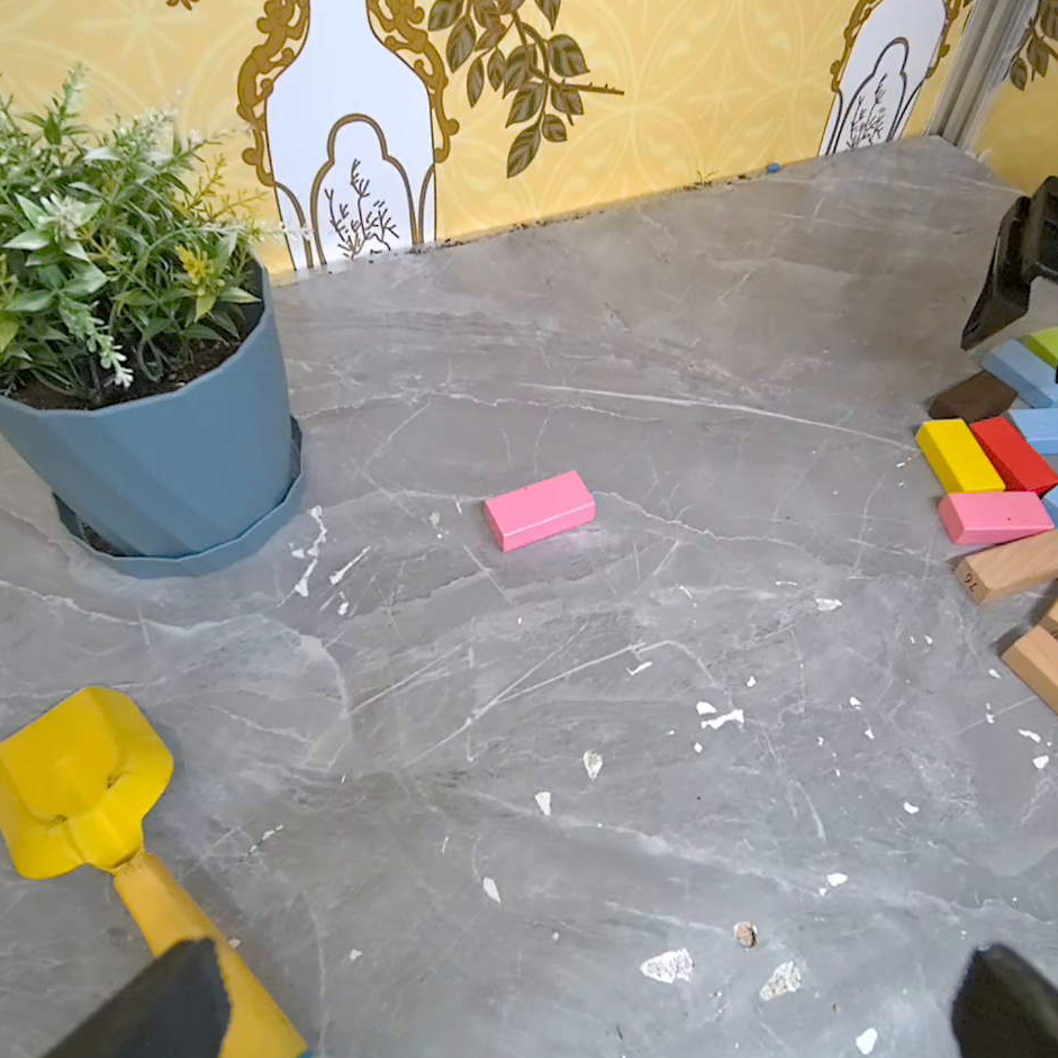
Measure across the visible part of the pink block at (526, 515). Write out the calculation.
Actual span ≈ 6.2 cm
Edges: (491, 528), (590, 493)
Span in the image = √((590 - 491)² + (528 - 493)²) = 105 px
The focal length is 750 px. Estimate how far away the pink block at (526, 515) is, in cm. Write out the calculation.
Depth = focal length × actual span / span in the image = 750 × 6.2 / 105 = 44.3 cm
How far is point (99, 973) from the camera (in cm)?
30.0
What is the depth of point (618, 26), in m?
0.60
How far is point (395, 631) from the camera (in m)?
0.40
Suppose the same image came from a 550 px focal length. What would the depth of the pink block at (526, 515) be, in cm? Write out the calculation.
Depth = focal length × actual span / span in the image = 550 × 6.2 / 105 = 32.5 cm
